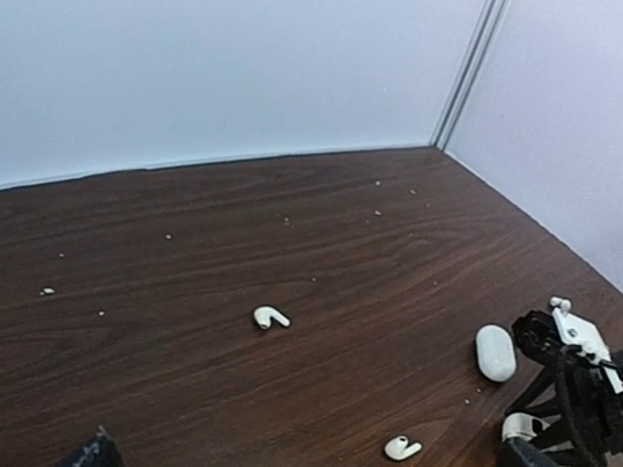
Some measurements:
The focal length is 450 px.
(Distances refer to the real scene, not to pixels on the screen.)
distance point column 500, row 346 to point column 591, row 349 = 5.6 inches
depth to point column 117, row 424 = 10.7 inches
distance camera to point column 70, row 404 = 10.7 inches
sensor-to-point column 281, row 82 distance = 24.1 inches
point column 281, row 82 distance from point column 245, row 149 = 4.3 inches
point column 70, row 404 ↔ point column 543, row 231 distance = 28.8 inches
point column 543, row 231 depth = 28.0 inches
